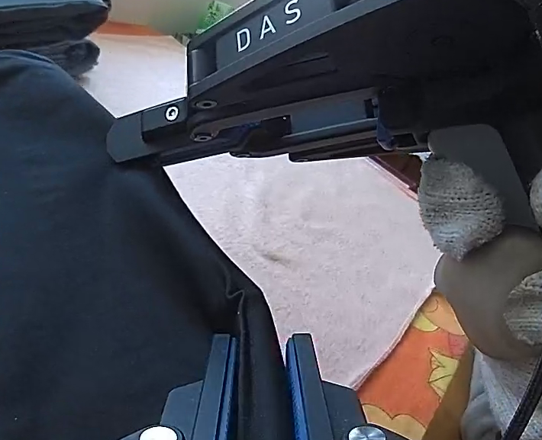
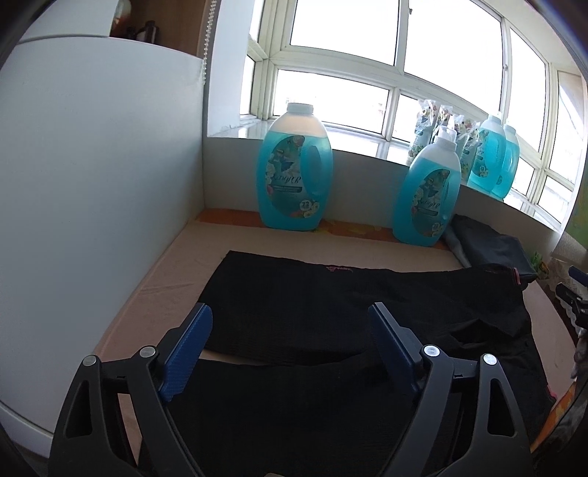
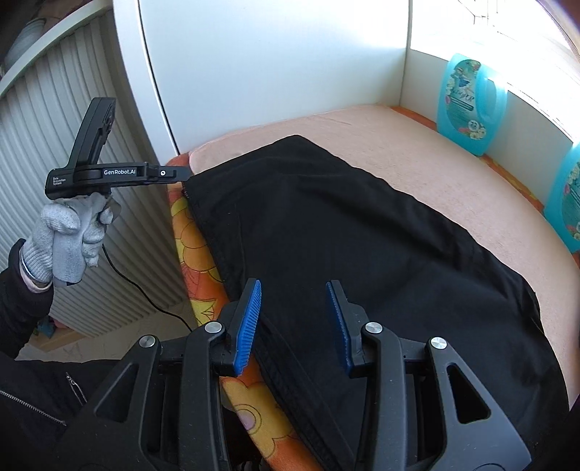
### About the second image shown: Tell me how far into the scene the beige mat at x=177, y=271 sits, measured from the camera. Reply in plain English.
35.3 cm or so.

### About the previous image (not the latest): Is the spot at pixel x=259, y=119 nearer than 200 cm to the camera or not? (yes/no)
yes

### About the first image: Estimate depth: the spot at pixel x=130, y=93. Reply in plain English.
43.2 cm or so.

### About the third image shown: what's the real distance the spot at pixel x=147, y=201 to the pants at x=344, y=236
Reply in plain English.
~54.8 cm

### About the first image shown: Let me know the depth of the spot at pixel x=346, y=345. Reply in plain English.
About 26.0 cm.

